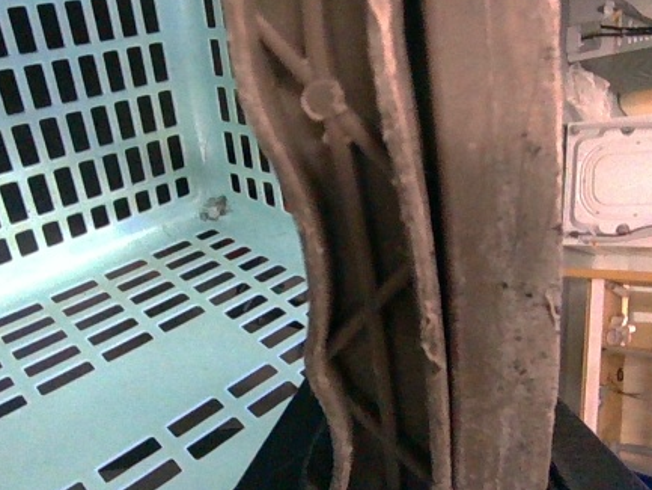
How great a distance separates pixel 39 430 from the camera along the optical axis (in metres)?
0.258

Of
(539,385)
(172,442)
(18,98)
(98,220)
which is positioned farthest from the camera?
(98,220)

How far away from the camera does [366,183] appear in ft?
0.242

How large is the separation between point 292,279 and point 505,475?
26.6cm

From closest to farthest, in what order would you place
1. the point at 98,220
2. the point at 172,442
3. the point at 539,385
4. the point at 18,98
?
the point at 539,385, the point at 172,442, the point at 18,98, the point at 98,220

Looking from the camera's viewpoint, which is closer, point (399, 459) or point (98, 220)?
point (399, 459)

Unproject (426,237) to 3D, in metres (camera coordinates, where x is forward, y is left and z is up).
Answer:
(0.068, -0.012, 0.001)

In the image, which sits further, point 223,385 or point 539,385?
point 223,385

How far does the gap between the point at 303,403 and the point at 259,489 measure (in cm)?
1.6

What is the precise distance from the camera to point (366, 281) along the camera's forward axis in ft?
0.242

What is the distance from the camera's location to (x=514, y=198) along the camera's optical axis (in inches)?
2.67

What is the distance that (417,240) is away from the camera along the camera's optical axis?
2.68 inches

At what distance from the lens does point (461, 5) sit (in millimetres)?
64

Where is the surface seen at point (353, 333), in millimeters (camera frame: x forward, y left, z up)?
(74, -3, -11)

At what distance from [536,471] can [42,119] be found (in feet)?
1.005

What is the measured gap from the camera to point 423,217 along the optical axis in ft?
0.223

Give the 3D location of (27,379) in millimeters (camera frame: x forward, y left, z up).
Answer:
(283, 136, -61)

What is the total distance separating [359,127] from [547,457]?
1.77 inches

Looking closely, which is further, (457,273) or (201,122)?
(201,122)

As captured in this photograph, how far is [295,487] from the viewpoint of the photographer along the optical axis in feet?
0.228

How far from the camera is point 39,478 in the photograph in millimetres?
239
